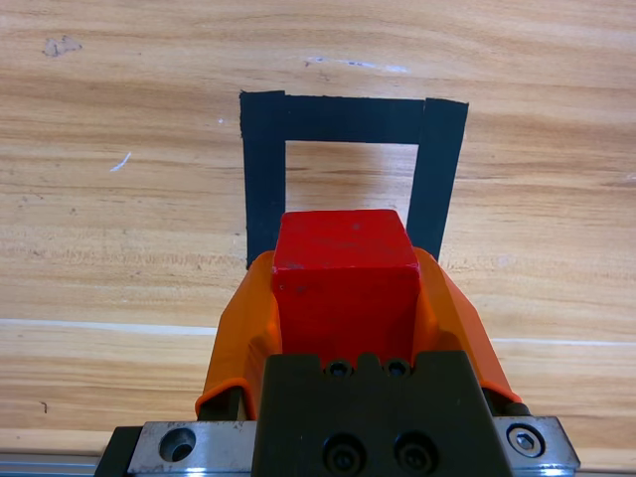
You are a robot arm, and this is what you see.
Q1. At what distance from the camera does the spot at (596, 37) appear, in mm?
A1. approximately 163 mm

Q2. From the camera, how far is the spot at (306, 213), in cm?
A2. approximately 13.4 cm

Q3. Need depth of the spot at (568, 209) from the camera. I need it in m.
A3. approximately 0.196 m

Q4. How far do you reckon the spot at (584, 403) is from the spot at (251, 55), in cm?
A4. approximately 28.8 cm

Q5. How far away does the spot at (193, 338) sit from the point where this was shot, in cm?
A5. approximately 23.1 cm

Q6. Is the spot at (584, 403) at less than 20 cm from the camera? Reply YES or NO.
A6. NO

